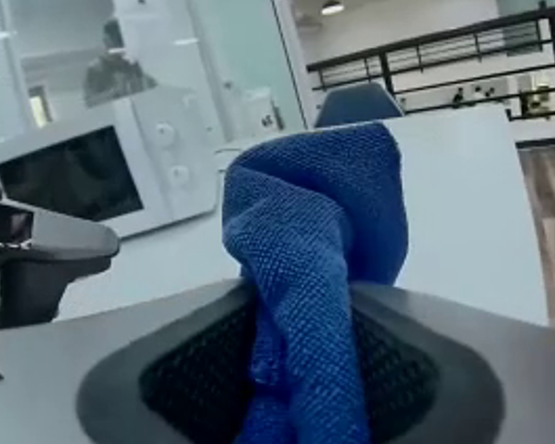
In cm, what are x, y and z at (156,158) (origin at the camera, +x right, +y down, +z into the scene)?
(-21.3, -10.3, 53.2)

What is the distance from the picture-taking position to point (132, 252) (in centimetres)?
55.3

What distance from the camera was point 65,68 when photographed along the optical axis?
1135mm

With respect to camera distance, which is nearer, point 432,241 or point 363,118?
point 432,241

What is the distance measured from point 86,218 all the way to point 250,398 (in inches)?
22.73

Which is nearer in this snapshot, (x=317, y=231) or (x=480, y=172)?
(x=317, y=231)

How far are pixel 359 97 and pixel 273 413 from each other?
138.3 centimetres

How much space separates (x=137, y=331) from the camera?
78mm

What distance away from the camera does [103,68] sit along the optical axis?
126.2 cm

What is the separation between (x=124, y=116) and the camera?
0.492 meters

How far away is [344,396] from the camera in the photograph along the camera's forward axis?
0.302ft

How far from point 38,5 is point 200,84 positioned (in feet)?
3.121

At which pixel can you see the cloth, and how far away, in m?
(317, 208), 0.101 m

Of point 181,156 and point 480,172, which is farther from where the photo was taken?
point 181,156

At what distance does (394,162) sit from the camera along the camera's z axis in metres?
0.102

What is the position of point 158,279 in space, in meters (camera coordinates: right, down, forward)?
(-0.167, 0.086, 0.454)

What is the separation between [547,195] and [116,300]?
2.045 m

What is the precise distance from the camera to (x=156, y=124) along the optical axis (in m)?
0.509
